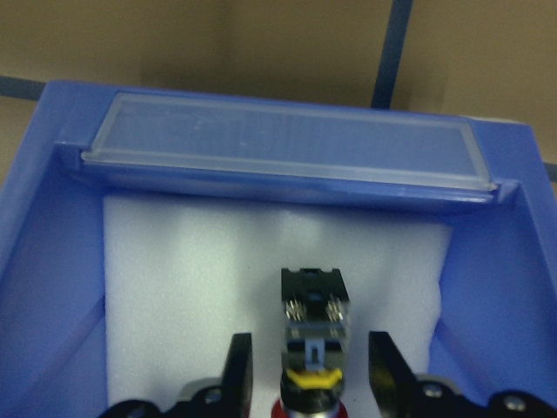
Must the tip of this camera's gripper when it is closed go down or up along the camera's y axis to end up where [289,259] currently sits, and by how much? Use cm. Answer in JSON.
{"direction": "up", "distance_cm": 3.4}

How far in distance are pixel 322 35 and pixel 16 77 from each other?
0.506 feet

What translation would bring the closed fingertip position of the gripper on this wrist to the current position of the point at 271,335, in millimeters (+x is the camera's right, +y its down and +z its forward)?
(-17, 8, 52)

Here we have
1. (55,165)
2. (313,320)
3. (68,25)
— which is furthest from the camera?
(68,25)

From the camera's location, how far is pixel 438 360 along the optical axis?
8.32 inches

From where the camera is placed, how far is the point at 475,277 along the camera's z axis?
18.2 cm

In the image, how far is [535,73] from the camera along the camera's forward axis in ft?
0.689

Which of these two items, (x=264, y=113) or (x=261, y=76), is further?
(x=261, y=76)

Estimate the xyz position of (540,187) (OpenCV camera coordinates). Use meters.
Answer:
(0.099, -0.007, 0.155)

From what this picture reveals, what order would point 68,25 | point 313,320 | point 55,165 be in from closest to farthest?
point 55,165 → point 313,320 → point 68,25

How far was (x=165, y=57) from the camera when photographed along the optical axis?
0.200m

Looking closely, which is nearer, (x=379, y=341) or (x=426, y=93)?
(x=379, y=341)

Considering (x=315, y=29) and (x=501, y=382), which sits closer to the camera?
(x=501, y=382)

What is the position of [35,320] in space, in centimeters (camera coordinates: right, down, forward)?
(-8.8, 4.1, 14.2)

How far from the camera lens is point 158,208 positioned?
7.56 inches

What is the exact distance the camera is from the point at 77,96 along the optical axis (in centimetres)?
15.8

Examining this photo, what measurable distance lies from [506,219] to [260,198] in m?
0.104

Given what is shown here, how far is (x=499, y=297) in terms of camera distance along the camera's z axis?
0.166 meters

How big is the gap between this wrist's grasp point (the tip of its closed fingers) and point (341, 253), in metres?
0.058

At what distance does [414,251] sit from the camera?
202 millimetres

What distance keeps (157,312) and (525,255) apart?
0.169 m

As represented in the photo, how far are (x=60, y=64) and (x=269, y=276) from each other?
0.149m

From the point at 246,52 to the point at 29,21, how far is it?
106 millimetres

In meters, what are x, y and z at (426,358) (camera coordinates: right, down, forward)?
(0.078, 0.083, 0.219)

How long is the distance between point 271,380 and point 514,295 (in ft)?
0.425

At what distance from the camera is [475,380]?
0.591ft

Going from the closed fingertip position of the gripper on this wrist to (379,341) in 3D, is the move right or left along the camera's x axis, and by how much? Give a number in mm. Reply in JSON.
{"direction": "right", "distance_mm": 24}
